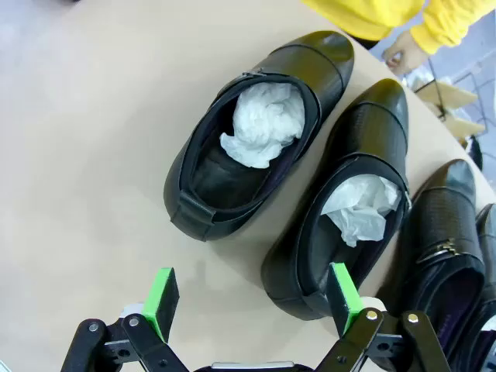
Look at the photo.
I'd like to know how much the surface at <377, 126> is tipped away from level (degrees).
34°
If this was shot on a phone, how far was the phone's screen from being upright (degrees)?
77°
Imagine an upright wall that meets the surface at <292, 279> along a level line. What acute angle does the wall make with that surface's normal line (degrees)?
73°
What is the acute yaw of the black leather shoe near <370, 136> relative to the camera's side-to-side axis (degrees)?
57°
